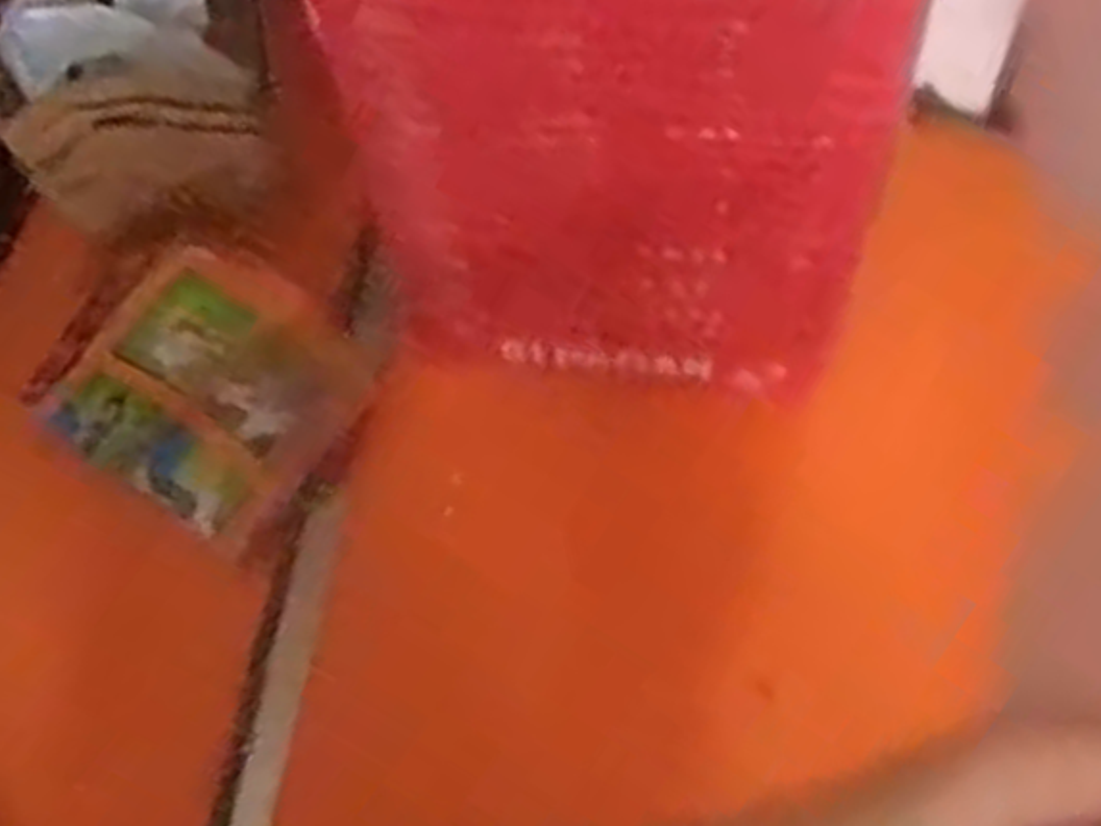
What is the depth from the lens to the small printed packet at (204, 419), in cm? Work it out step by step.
Edges: (82, 309), (323, 469)
True size across the line of sight ≈ 12.5 cm
Size in the image = √((323 - 82)² + (469 - 309)²) = 289 px
Focal length ≈ 1490 px
Depth = focal length · true size / size in the image = 1490 · 12.5 / 289 = 64.4 cm
